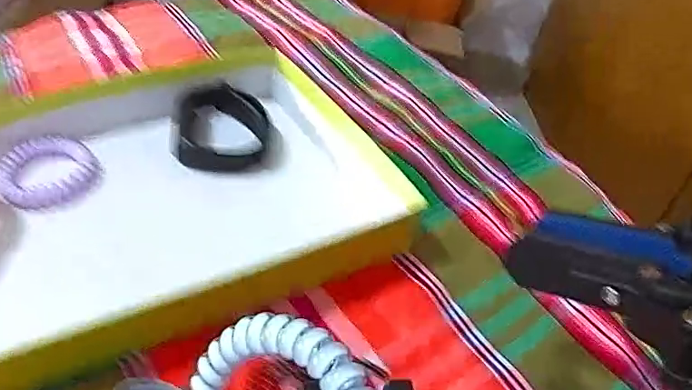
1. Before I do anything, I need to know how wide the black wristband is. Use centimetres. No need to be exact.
My estimate is 5 cm.
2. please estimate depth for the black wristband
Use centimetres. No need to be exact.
I'd estimate 31 cm.
